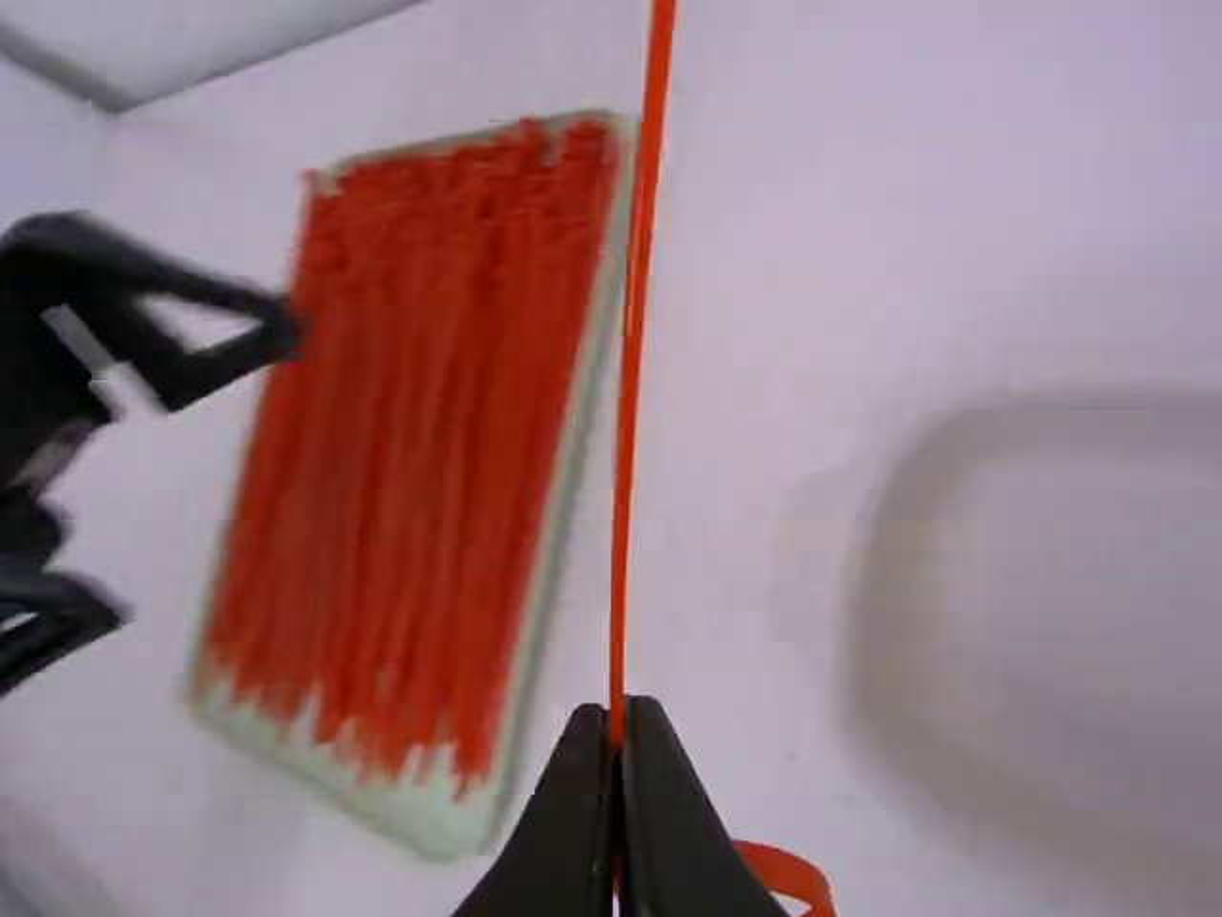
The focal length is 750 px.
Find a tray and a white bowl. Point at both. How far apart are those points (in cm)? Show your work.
Tray: pixel (411, 449), depth ~ 40.2 cm
White bowl: pixel (1072, 610), depth ~ 23.5 cm
Gap across the image ~ 26.0 cm
Depth gap = 40.2 - 23.5 = 16.7 cm
Straight-line distance = sqrt(gap across the image**2 + depth gap**2) = sqrt(26.0**2 + 16.7**2) = 30.9 cm
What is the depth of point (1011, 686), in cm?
24.0
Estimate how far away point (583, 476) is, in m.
0.35
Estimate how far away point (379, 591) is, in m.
0.40
